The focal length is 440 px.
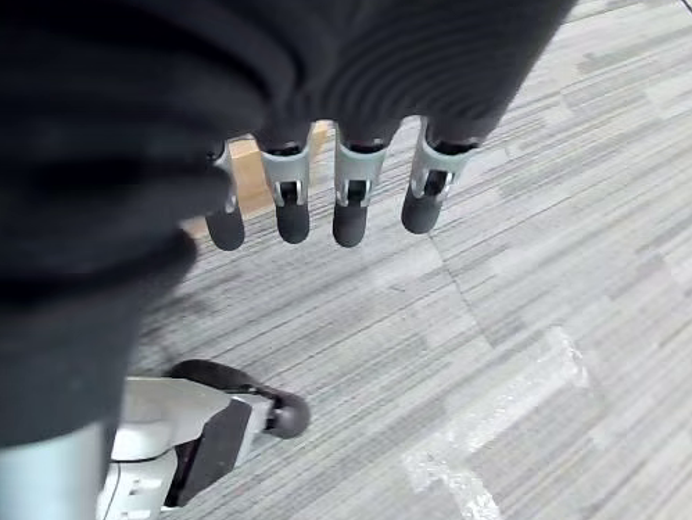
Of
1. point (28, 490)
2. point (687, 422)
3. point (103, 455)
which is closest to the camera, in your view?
point (28, 490)

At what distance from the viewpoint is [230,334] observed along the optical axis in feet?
1.93

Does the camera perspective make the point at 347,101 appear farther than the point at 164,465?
No

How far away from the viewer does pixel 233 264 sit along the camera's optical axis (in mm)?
618

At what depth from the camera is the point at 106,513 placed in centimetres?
30.0

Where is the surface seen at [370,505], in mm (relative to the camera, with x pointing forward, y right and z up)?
(611, 34, -342)

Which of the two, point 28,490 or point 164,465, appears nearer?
point 28,490

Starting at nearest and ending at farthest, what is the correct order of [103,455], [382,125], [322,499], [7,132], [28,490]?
[7,132] → [382,125] → [28,490] → [103,455] → [322,499]

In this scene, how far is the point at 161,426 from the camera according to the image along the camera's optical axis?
1.084 feet

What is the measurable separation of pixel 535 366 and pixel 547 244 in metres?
0.23

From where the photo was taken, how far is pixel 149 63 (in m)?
0.06

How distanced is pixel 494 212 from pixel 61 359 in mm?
794

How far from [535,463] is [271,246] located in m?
0.54

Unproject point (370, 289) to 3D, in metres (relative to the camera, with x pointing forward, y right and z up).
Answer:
(0.693, 0.038, -0.046)

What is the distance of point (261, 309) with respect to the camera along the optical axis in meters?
0.61

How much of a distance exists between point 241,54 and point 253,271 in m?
0.58

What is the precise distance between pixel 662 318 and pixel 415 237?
538mm

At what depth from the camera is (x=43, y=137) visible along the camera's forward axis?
8.8cm

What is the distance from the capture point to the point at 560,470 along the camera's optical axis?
0.74 meters

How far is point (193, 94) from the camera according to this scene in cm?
6.1

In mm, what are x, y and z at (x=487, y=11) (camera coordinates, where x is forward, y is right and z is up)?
(78, 23, 41)

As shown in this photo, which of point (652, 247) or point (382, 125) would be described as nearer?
point (382, 125)

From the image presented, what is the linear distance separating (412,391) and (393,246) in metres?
0.23
